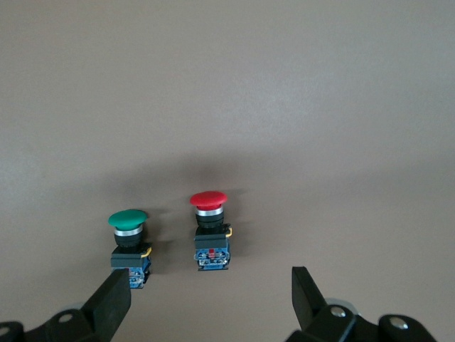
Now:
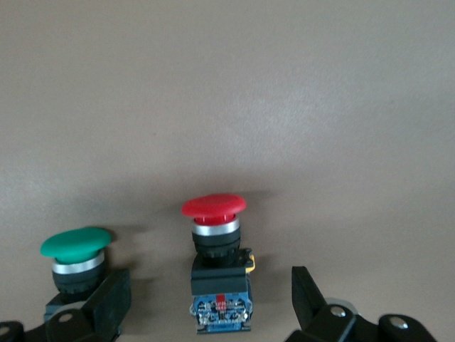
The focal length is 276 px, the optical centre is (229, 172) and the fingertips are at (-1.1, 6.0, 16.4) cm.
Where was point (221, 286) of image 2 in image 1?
[211, 244]
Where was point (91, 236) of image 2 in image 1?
[135, 215]
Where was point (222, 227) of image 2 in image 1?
[213, 211]
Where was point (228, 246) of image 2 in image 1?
[216, 222]
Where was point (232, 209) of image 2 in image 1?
[219, 201]
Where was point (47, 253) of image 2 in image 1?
[111, 223]
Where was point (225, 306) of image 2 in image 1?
[213, 255]
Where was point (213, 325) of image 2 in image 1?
[207, 266]
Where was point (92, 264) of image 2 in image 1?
[136, 231]
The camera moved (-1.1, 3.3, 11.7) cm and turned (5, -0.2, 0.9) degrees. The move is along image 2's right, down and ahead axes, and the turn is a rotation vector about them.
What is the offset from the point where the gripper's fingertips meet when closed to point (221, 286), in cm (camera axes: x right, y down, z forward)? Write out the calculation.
In image 1: (211, 244)
Lens distortion: small
Corrected for the turn = (211, 244) rotated by (-5, 0.2, -0.9) degrees = (213, 271)
Parallax in y = 271 − 286 = -15 px
Pixels from centre = 271 − 172 = 99 px
Depth = (focal length × move down − pixels from centre × move ahead) / parallax = (276 × 3.3 − 99 × 11.7) / (-15) = (910.8 − 1158.3) / (-15) = -247.5 / (-15) = 16.5 cm
Right of the camera = (x − centre x) × depth / focal length = (221 − 229) × 16.5 / 276 = -0.5 cm
Down from the camera = (y − centre y) × depth / focal length = (286 − 172) × 16.5 / 276 = 6.8 cm
From the fingertips = (right, down, depth) − fingertips = (-0.5, 6.8, 16.5) − (-1.1, 6.0, 16.4) = (0.6, 0.8, 0.1) cm
Would closing now pinch that exact spot? yes
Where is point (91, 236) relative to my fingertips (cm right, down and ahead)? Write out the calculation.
In image 1: (135, 215)
Lens distortion: small
Corrected for the turn = (135, 215) rotated by (-5, 0.2, -0.9) degrees = (135, 242)
Parallax in x = 135 − 91 = 44 px
Pixels from centre = 135 − 229 = -94 px
Depth = (focal length × move right − pixels from centre × move ahead) / parallax = (276 × (-1.1) − (-94) × 11.7) / 44 = (-303.6 − (-1099.8)) / 44 = 796.2 / 44 = 18.1 cm
Right of the camera = (x − centre x) × depth / focal length = (91 − 229) × 18.1 / 276 = -9.1 cm
Down from the camera = (y − centre y) × depth / focal length = (236 − 172) × 18.1 / 276 = 4.2 cm
From the fingertips = (right, down, depth) − fingertips = (-9.1, 4.2, 18.1) − (-1.1, 6.0, 16.4) = (-8.0, -1.8, 1.7) cm
Would closing now pinch that exact spot? no
